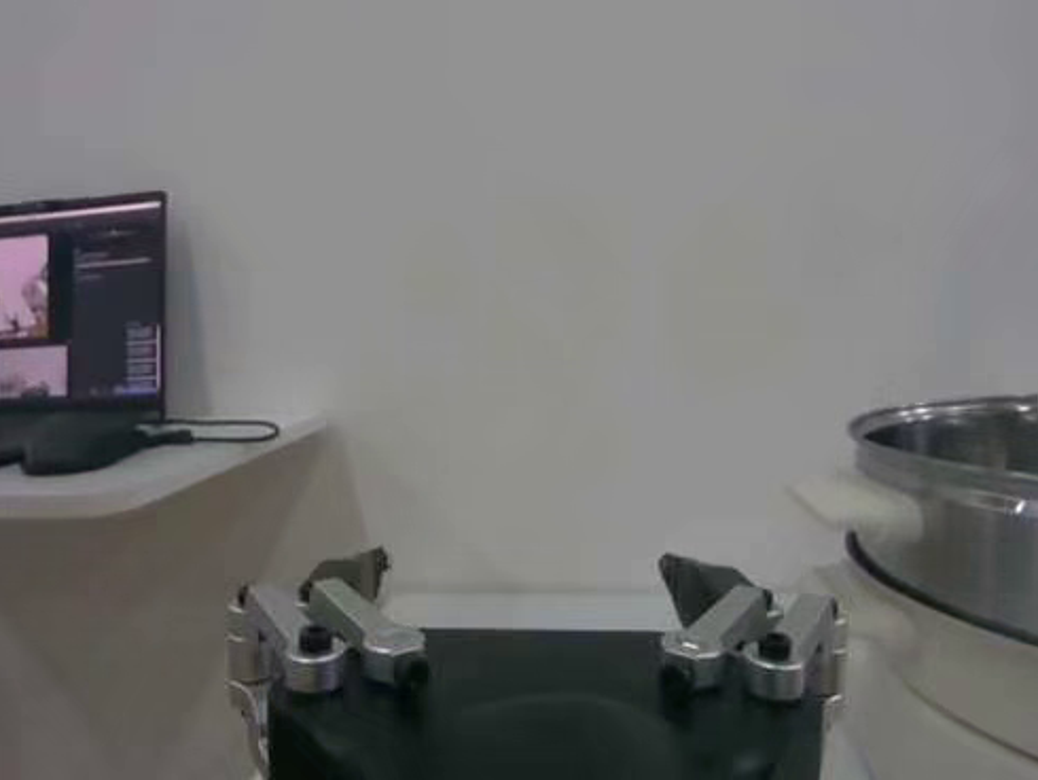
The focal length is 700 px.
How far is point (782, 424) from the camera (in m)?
0.707
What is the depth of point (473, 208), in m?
0.754
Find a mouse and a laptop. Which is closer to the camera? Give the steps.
Mouse: at (79, 441), depth ≈ 53.8 cm
Laptop: at (32, 331), depth ≈ 82.1 cm
Comparison: 53.8 < 82.1
Answer: mouse
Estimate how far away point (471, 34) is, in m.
0.739
